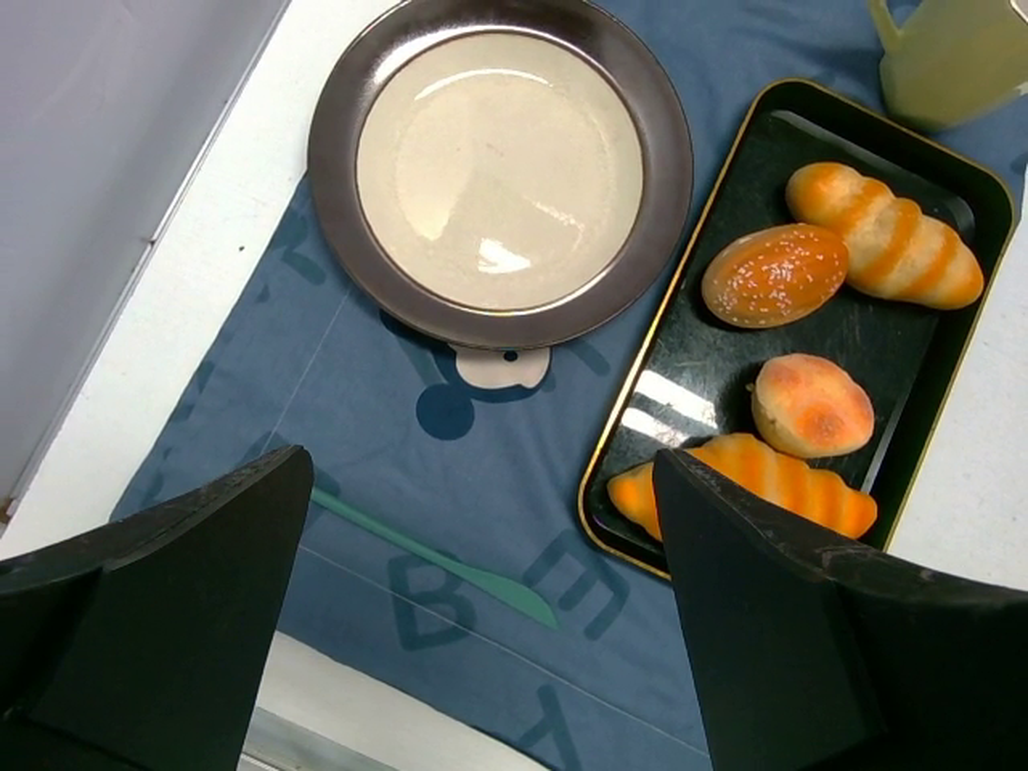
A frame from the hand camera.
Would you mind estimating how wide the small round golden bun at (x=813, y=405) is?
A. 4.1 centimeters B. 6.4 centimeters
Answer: B. 6.4 centimeters
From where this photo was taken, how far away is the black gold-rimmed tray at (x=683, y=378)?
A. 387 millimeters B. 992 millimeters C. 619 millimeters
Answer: A. 387 millimeters
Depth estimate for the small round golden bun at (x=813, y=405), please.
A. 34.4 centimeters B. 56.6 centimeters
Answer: A. 34.4 centimeters
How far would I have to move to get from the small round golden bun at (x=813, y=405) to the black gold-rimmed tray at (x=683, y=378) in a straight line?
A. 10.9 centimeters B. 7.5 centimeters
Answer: B. 7.5 centimeters
